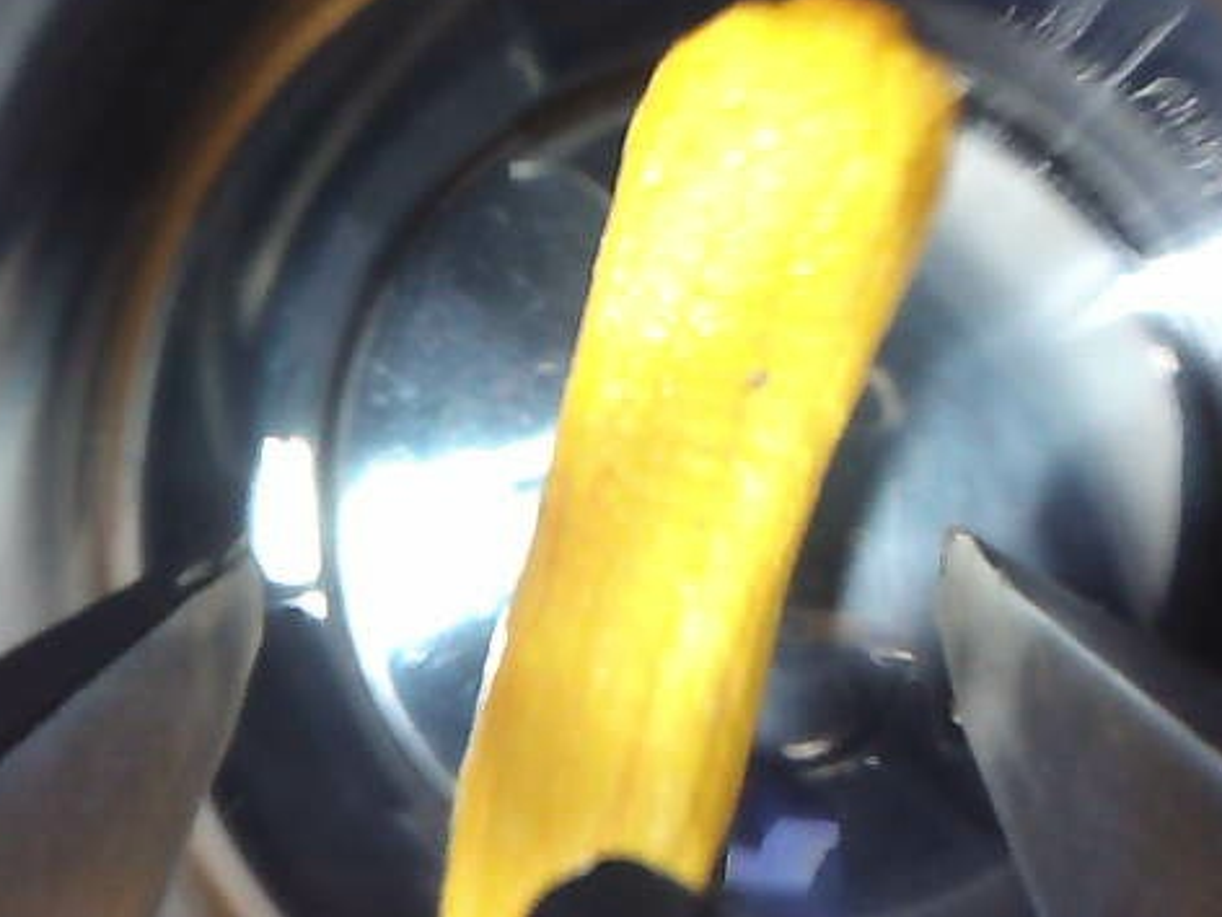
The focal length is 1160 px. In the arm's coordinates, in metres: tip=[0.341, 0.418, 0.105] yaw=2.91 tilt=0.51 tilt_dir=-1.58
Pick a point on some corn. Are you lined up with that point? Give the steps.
Corn: at (726, 467)
Spot straight below the gripper: (599, 559)
Gap right in the picture ≈ 0.015 m
Gap up in the picture ≈ 0.011 m
Picture right, in the arm's axes = (cos(yaw), sin(yaw)) = (cos(2.91), sin(2.91)) = (-0.973, 0.230)
Picture up, in the arm's axes = (-sin(yaw), cos(yaw)) = (-0.230, -0.973)
Move = gap right * picture right + gap up * picture up = 0.015 * (-0.973, 0.230) + 0.011 * (-0.230, -0.973) = (-0.017, -0.007) m
New position = tip + move = (0.341, 0.418) + (-0.017, -0.007) = (0.324, 0.411) m
Distance to move = sqrt((-0.017)^2 + (-0.007)^2) = 0.018 m
Lined up (within 0.02 m)? 0.018 < 0.02, so yes
